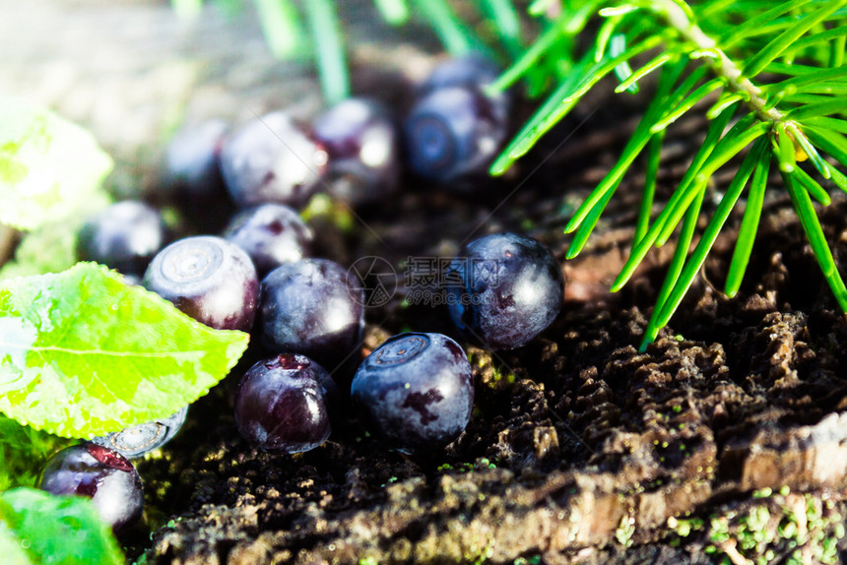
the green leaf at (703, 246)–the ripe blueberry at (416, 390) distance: 1 inch
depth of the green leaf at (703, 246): 2 inches
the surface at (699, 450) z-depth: 2 inches
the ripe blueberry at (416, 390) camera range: 2 inches
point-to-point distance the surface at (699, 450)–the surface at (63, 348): 2 inches
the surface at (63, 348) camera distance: 2 inches
